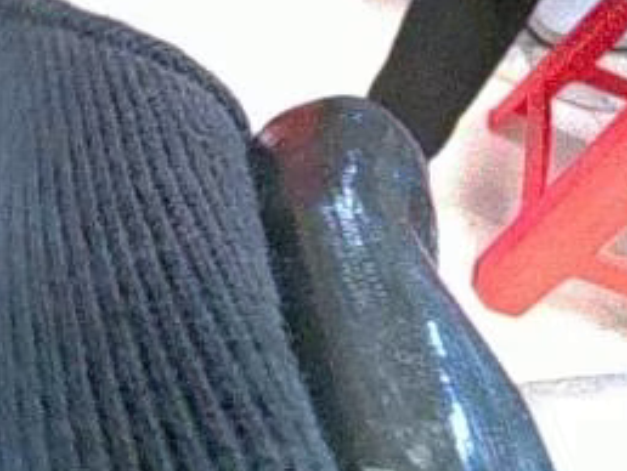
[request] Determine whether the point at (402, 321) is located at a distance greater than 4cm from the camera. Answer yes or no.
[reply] Yes.
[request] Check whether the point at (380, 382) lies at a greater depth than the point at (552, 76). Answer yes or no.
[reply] No.
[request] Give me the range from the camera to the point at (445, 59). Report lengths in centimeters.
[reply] 99.8cm.
